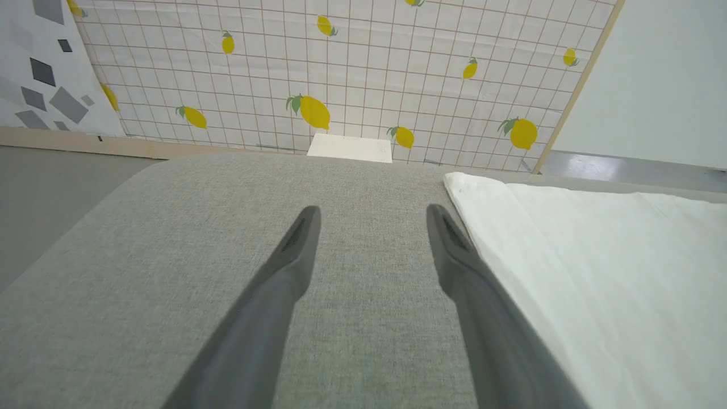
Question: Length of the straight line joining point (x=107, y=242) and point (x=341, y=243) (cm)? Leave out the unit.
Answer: 17.4

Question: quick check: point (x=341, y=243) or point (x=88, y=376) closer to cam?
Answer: point (x=88, y=376)

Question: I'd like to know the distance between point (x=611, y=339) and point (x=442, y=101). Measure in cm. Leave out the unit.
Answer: 68.0

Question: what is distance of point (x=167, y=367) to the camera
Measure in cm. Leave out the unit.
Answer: 13.4

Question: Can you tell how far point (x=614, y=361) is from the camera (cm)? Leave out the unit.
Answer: 14.3

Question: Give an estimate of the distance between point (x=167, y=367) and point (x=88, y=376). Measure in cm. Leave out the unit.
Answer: 3.9

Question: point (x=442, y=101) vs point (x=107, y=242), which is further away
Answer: point (x=442, y=101)

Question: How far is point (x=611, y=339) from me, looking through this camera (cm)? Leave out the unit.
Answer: 15.3

